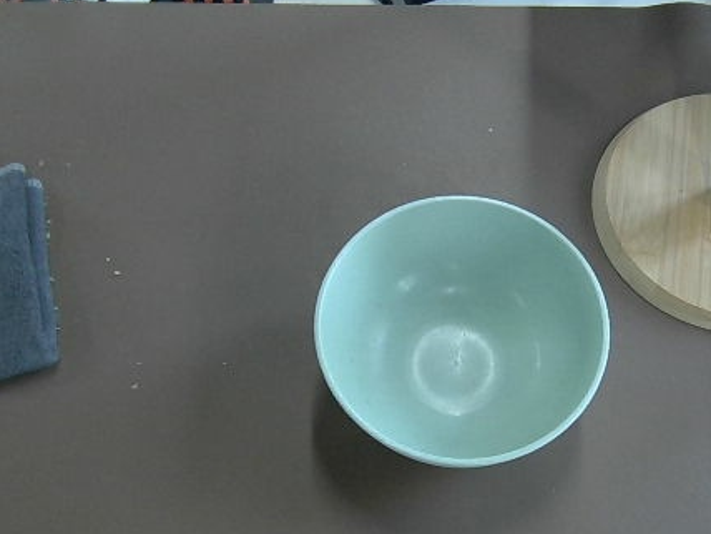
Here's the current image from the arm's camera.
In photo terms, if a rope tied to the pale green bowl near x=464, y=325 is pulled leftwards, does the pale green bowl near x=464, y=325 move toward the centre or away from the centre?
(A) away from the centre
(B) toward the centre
B

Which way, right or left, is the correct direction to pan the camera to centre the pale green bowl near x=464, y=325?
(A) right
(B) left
A

